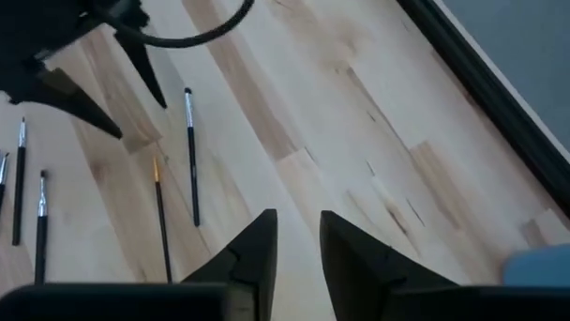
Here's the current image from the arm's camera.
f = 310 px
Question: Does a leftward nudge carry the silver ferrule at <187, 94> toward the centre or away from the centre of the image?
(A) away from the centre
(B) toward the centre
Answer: A

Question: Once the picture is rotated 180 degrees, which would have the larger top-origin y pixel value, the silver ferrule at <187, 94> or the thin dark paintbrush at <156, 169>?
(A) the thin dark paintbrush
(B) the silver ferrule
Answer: B

